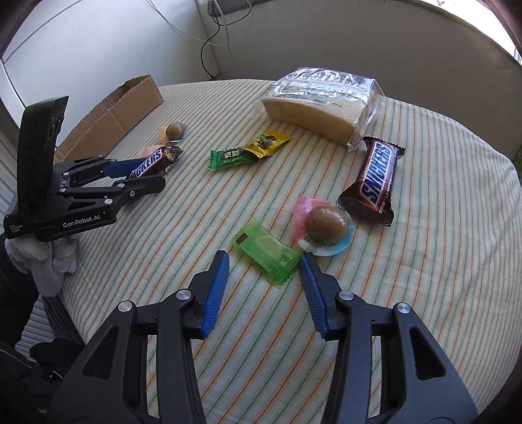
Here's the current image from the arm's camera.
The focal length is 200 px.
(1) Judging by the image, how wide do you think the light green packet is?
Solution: 21 millimetres, roughly.
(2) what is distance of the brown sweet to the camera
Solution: Maybe 119 millimetres.
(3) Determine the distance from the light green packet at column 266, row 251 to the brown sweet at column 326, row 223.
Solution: ~42 millimetres
